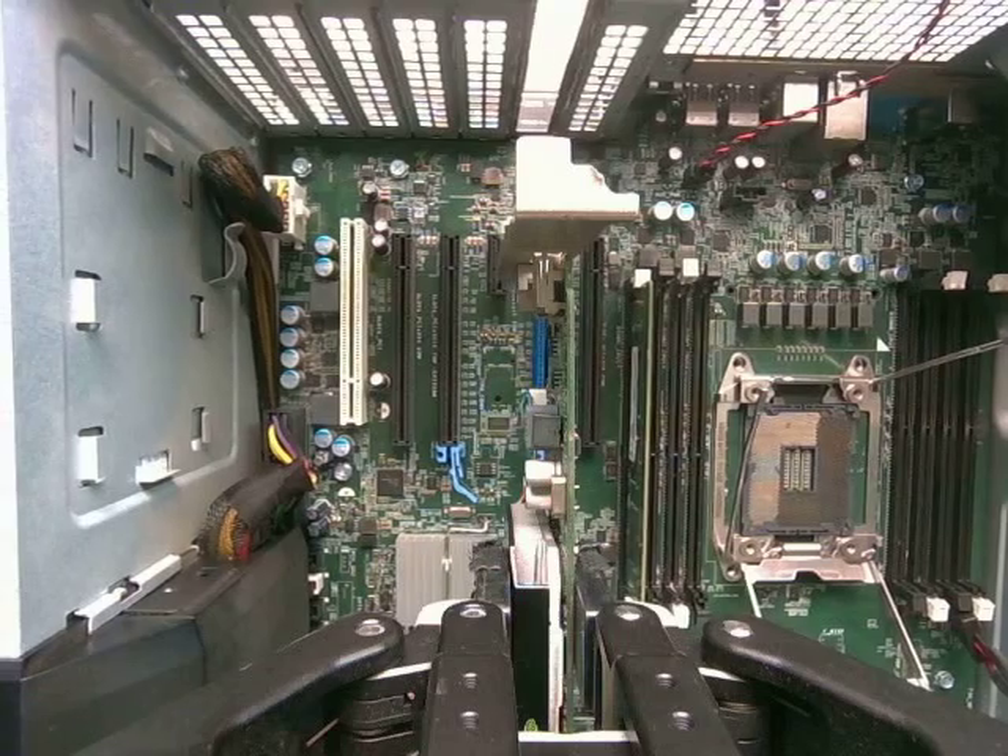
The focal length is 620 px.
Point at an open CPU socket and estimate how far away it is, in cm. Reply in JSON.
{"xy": [796, 463], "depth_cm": 27.8}
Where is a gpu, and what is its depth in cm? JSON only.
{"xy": [536, 605], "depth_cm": 12.7}
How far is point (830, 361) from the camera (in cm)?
27.7
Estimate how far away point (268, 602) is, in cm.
20.6
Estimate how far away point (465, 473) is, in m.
0.274
